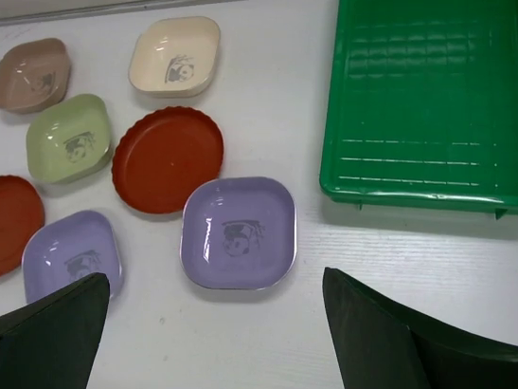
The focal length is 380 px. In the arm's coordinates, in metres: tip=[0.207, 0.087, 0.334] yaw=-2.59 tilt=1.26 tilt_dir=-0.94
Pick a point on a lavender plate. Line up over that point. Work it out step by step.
Lavender plate: at (238, 246)
Spot straight below the gripper: (289, 345)
Error right in the image ≈ -0.057 m
Error up in the image ≈ 0.124 m
Image right, in the arm's axes = (cos(yaw), sin(yaw)) = (cos(-2.59), sin(-2.59)) = (-0.852, -0.524)
Image up, in the arm's axes = (-sin(yaw), cos(yaw)) = (0.524, -0.852)
Move = error right × image right + error up × image up = -0.057 × (-0.852, -0.524) + 0.124 × (0.524, -0.852) = (0.114, -0.076) m
Goal = tip + move = (0.207, 0.087) + (0.114, -0.076) = (0.321, 0.011) m
Distance to move = √(0.114² + (-0.076)²) = 0.137 m
Lined up before the move (within 0.02 m)? 0.137 ≥ 0.02, so no
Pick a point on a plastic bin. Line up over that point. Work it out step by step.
Plastic bin: at (427, 128)
Spot straight below the gripper: (289, 345)
Error right in the image ≈ 0.196 m
Error up in the image ≈ 0.257 m
Image right, in the arm's axes = (cos(yaw), sin(yaw)) = (cos(-2.59), sin(-2.59)) = (-0.852, -0.524)
Image up, in the arm's axes = (-sin(yaw), cos(yaw)) = (0.524, -0.852)
Move = error right × image right + error up × image up = 0.196 × (-0.852, -0.524) + 0.257 × (0.524, -0.852) = (-0.032, -0.322) m
Goal = tip + move = (0.207, 0.087) + (-0.032, -0.322) = (0.175, -0.235) m
Distance to move = √((-0.032)² + (-0.322)²) = 0.324 m
Lined up before the move (within 0.02 m)? 0.324 ≥ 0.02, so no
